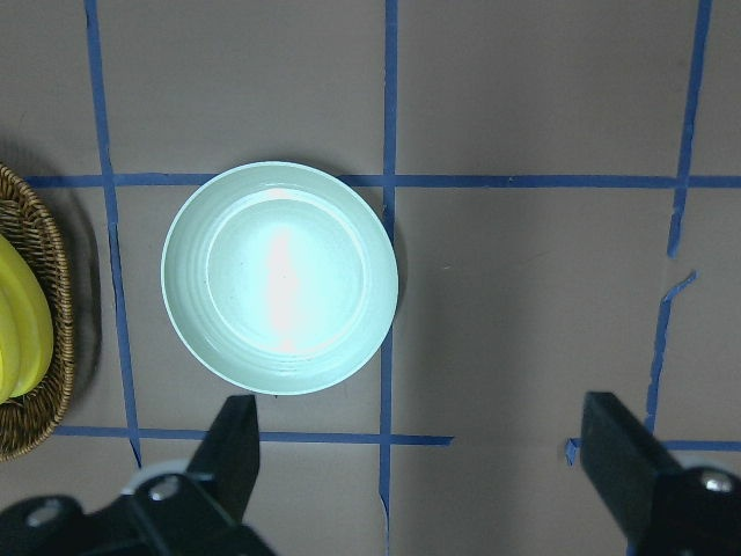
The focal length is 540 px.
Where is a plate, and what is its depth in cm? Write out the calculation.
Position in the image: (279, 277)
Edges: (161, 278), (397, 278)
Size in pixels = 397 − 161 = 236 px
Actual size ≈ 19.6 cm
Depth = focal length × actual size / size in pixels = 540 × 19.6 / 236 = 44.8 cm
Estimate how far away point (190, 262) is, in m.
0.46
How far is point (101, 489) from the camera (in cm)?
52.4
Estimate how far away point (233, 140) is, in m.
0.45
